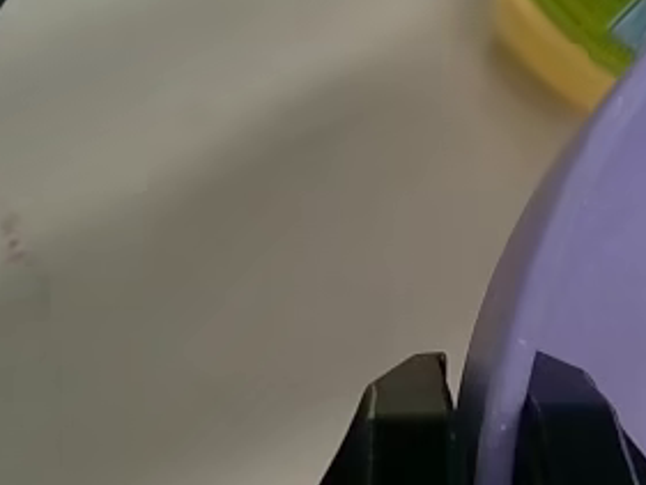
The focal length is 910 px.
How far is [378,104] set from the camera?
24.5 cm

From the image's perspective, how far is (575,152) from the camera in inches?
3.01

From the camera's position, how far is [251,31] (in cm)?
23.8

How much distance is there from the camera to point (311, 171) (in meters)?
0.238

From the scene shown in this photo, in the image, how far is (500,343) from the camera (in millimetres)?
74

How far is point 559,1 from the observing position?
0.207 metres

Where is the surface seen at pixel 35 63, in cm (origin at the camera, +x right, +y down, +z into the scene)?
(-6.7, -4.2, 22.4)

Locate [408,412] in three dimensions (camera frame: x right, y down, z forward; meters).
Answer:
(0.007, 0.014, 0.075)

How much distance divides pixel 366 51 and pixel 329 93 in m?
0.016

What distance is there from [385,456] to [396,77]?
0.188 metres

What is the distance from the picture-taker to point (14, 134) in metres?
0.220

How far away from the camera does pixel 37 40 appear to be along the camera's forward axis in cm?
22.5

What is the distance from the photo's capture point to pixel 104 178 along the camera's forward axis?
0.733 ft

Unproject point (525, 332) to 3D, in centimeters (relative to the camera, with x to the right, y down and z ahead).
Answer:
(1.7, 0.7, 7.3)
